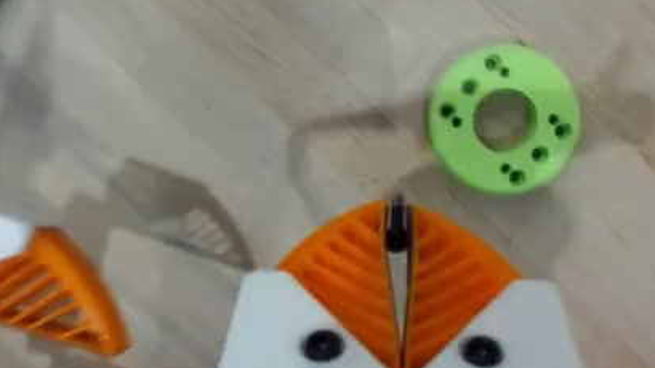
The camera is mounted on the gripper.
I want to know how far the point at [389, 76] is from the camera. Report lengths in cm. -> about 36.3cm
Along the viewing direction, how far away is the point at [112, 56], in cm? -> about 38.5cm
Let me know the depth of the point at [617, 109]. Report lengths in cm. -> about 34.7cm
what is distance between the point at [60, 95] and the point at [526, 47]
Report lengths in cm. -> about 29.6cm
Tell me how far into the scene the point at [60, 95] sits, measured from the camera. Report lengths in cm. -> about 39.3cm
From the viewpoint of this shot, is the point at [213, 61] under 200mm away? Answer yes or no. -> no
